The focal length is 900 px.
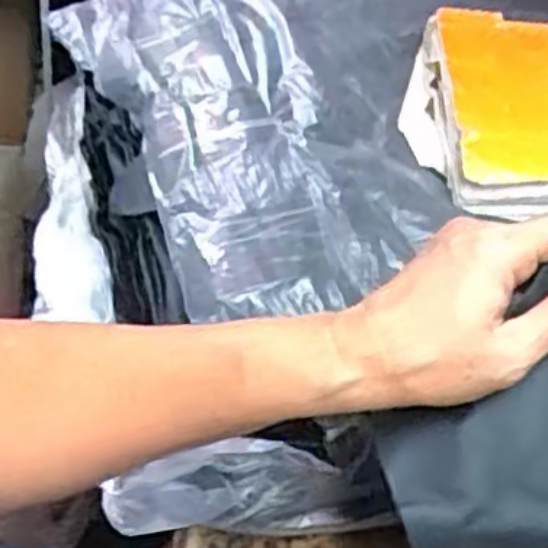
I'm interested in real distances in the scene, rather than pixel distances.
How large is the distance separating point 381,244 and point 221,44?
7.26 inches

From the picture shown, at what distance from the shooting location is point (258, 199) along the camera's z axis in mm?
487

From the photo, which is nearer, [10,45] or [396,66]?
[396,66]

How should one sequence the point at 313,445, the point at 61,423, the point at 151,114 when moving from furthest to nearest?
the point at 151,114
the point at 313,445
the point at 61,423

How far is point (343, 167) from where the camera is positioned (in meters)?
0.50

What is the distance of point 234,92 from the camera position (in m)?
0.55

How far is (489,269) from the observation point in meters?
0.34

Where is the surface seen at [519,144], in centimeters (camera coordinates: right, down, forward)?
(13.3, -7.0, 48.2)

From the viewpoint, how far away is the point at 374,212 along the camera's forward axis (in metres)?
0.48

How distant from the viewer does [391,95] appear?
55.9 centimetres

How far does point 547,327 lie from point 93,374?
7.04 inches

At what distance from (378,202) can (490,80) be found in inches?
4.19

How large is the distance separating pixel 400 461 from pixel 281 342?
0.231ft

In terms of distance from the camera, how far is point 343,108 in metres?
0.54

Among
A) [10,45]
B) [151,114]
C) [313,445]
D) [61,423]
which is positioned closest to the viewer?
[61,423]

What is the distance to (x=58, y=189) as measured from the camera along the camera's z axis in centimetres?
61.0

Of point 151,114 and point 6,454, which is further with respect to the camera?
point 151,114

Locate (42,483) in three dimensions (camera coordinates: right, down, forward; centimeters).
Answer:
(-9.1, 8.3, 36.6)

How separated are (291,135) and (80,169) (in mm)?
181

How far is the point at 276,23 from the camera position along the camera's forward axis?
1.972 ft

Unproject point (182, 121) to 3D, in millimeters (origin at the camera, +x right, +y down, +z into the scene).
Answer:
(-51, -86, 523)

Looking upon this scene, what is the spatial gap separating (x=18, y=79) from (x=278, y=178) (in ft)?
2.62

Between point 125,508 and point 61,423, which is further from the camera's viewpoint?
point 125,508
